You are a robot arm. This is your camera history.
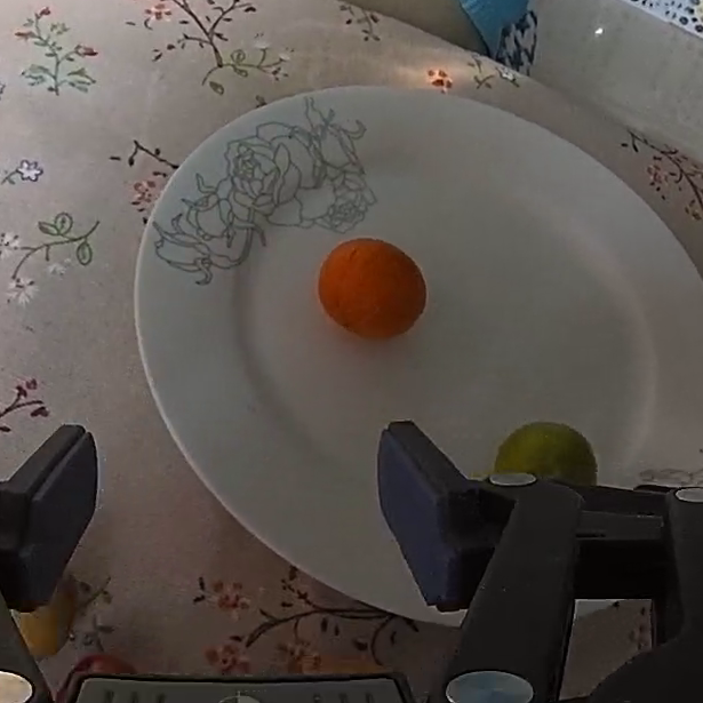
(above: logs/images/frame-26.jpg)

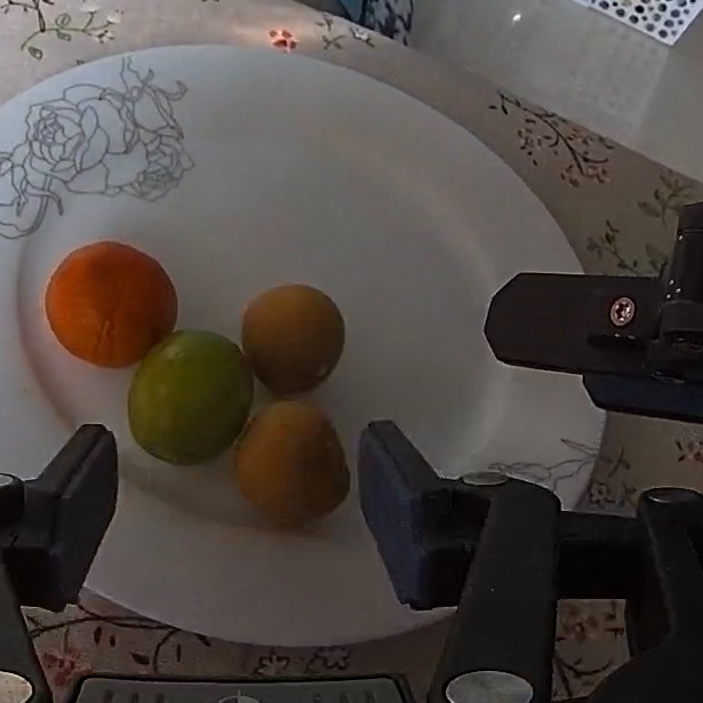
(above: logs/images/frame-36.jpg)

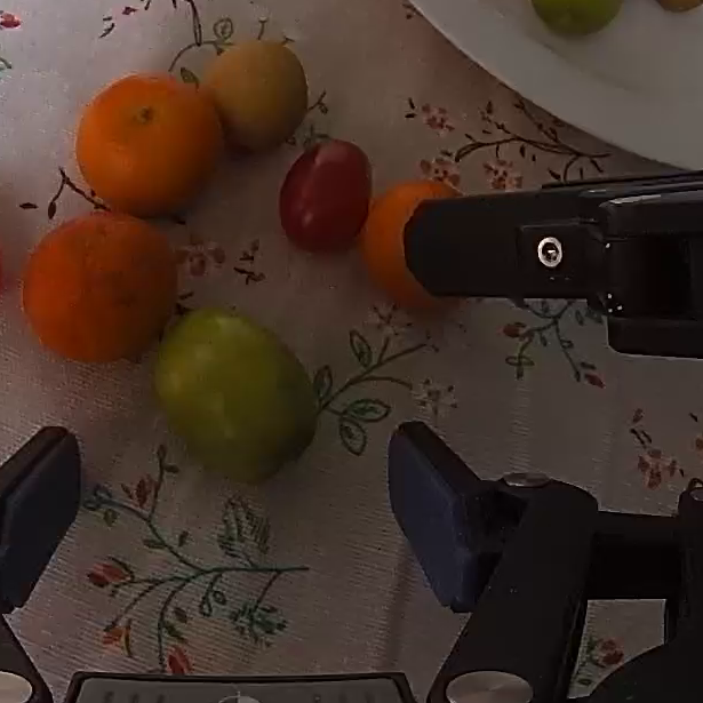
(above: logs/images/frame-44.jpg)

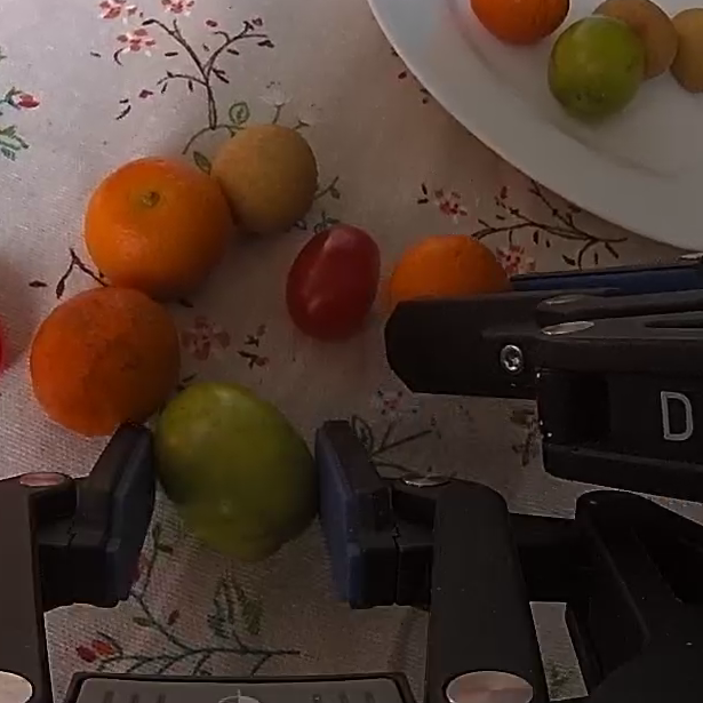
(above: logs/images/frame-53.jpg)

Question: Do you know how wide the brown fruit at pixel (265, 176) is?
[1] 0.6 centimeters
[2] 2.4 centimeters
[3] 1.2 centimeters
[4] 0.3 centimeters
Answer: 2

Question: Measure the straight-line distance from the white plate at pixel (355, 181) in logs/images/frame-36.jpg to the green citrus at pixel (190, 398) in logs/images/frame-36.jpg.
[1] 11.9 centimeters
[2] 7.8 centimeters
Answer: 1

